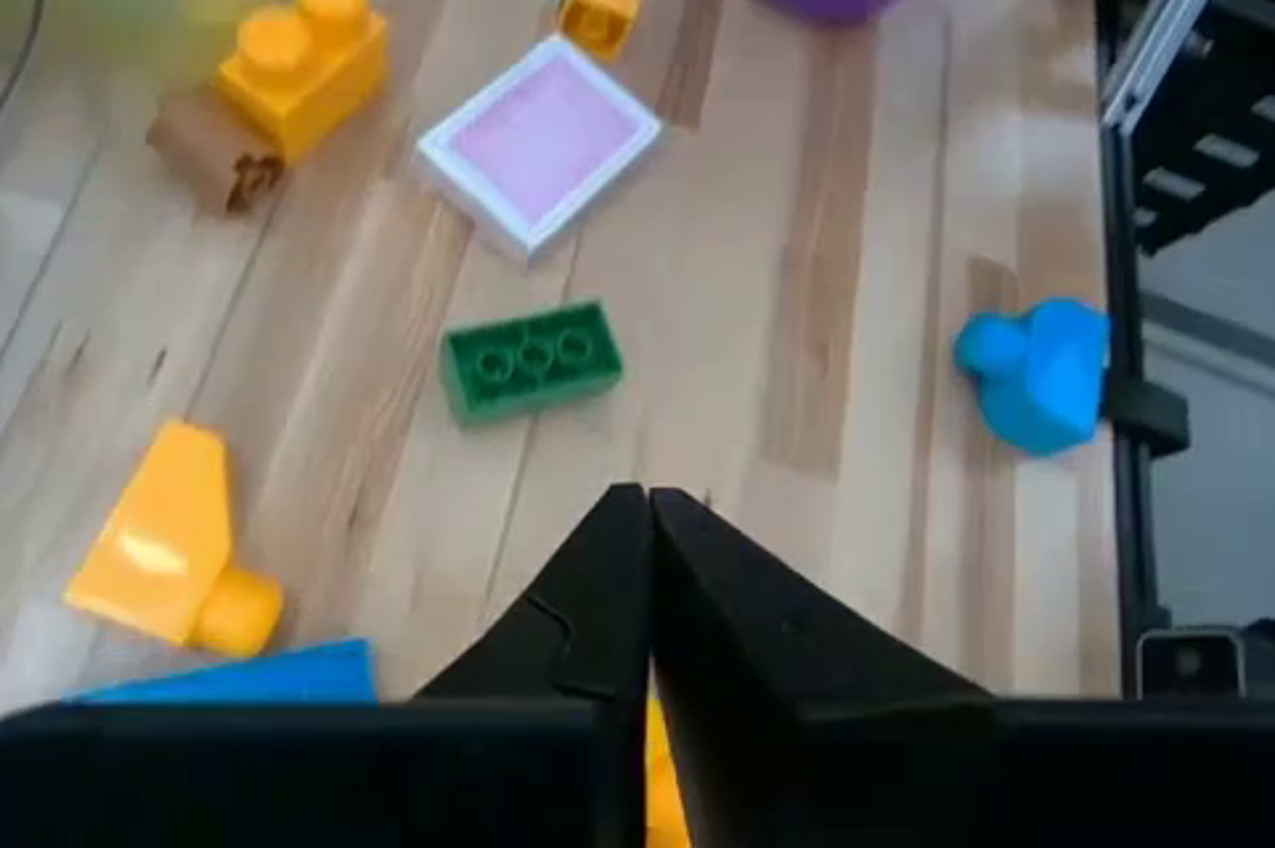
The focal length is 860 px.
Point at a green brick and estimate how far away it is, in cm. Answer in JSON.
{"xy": [534, 364], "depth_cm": 33.2}
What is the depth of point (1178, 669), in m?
0.343
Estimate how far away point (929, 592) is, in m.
0.357
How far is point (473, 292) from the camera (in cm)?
35.2
